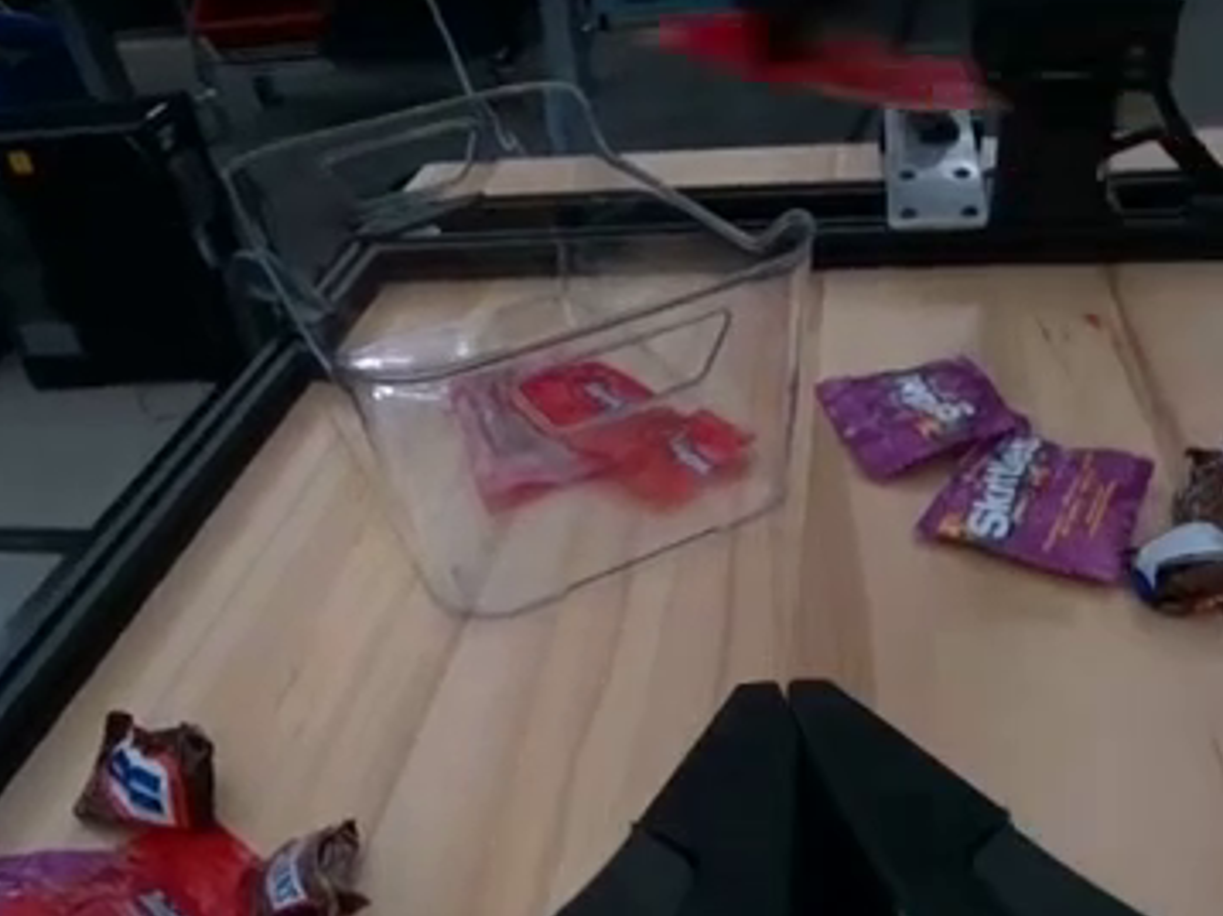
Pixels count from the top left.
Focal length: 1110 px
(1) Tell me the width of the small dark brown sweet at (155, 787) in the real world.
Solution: 3.7 cm wide.
